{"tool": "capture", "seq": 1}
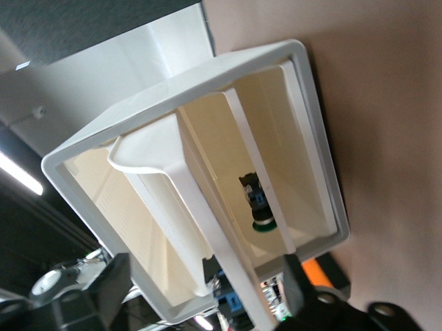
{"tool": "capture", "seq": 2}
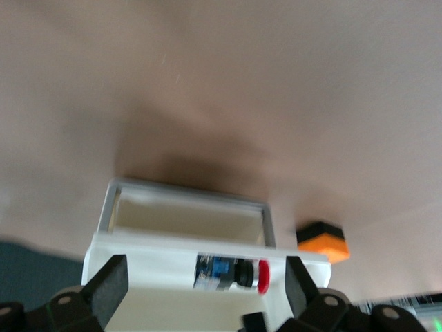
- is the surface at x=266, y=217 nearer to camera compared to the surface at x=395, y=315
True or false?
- False.
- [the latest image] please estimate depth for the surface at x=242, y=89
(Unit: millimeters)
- 300 millimeters.
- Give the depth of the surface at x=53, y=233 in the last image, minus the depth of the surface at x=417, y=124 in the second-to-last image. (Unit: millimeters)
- 428 millimeters.
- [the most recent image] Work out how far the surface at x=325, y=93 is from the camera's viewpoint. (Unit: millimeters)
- 303 millimeters.
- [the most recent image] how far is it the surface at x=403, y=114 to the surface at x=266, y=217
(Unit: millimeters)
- 264 millimeters.
